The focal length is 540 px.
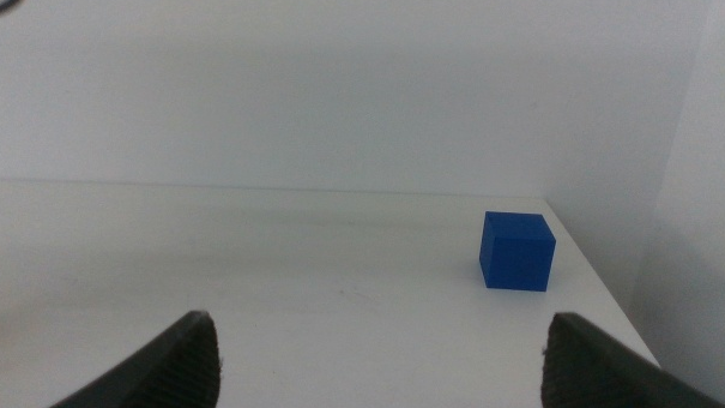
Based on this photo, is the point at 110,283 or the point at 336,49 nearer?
the point at 110,283

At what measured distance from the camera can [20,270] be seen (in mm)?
477

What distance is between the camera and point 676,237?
667 mm

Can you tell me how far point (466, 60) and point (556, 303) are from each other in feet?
0.987

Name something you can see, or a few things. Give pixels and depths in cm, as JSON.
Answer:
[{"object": "blue cube", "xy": [518, 251], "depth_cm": 47.2}]

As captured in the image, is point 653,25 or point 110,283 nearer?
point 110,283

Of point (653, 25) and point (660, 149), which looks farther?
point (660, 149)

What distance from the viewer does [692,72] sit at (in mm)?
643

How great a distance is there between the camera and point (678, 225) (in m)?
0.663

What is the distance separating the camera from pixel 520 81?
64.3cm

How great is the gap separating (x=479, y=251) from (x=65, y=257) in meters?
0.401

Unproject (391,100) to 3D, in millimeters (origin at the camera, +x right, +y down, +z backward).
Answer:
(34, -124, -649)

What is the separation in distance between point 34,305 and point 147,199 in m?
0.219

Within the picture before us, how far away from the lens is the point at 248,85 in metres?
0.639

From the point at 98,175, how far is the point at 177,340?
65.8cm

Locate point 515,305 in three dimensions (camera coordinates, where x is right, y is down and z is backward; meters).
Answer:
(0.131, 0.086, -0.466)

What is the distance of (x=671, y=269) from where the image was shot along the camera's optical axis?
26.53 inches

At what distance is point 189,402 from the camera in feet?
0.328
